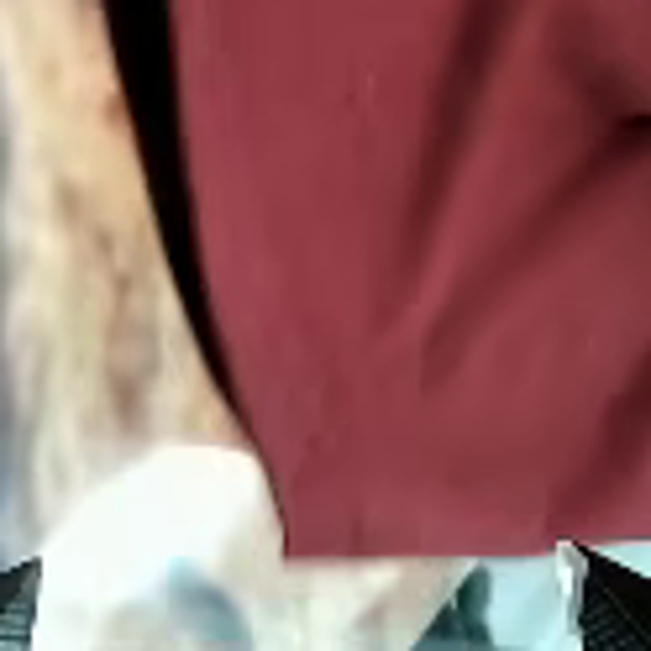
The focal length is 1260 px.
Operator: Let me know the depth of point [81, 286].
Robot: 225 millimetres
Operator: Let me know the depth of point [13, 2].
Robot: 202 millimetres
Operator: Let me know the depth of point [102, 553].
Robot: 243 millimetres
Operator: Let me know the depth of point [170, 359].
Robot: 245 millimetres
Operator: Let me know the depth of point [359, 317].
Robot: 284 millimetres
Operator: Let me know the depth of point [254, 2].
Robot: 239 millimetres
